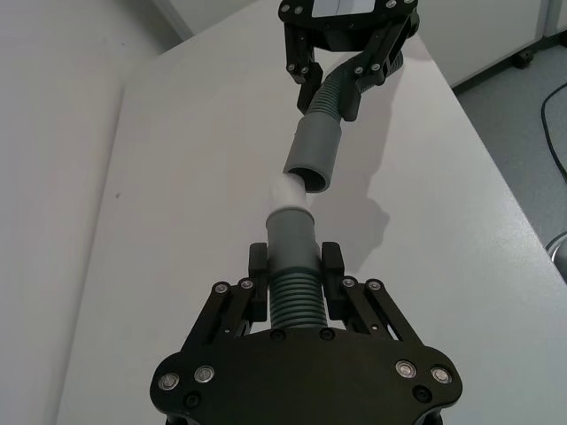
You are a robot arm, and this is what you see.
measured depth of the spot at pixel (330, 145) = 8.0 inches.
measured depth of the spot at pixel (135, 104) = 25.8 inches.
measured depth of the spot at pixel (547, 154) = 42.8 inches.
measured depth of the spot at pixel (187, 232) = 17.1 inches.
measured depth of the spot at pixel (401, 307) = 10.9 inches.
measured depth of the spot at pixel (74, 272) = 19.1 inches.
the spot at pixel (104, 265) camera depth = 18.7 inches.
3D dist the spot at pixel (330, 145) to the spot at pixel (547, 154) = 47.5 inches.
